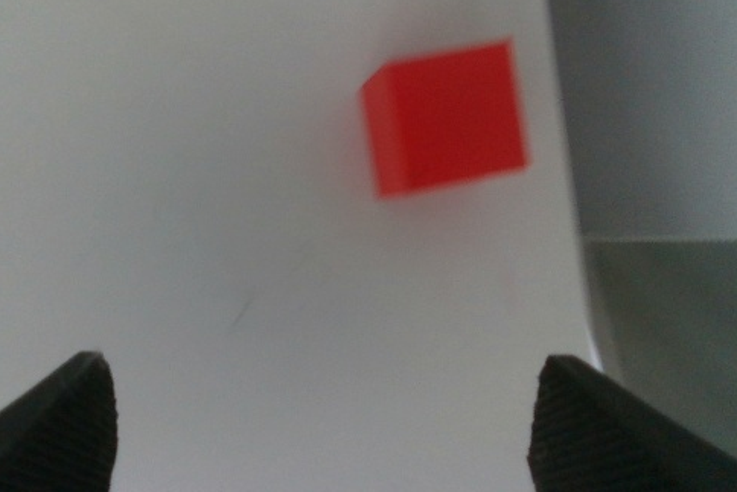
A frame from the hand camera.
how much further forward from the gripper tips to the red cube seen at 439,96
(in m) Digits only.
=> 0.154
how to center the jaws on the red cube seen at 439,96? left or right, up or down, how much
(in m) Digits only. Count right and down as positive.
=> (0.049, -0.027)
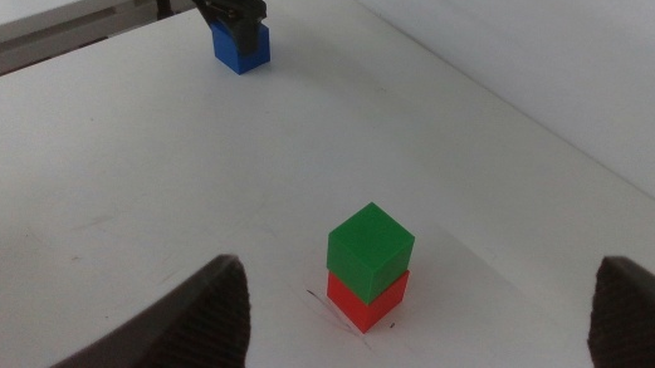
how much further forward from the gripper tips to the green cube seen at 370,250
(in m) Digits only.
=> 0.282
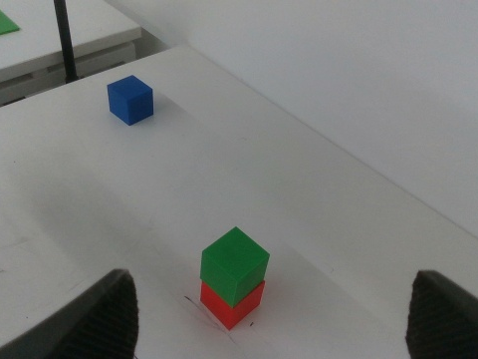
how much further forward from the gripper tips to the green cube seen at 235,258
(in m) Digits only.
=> 0.291
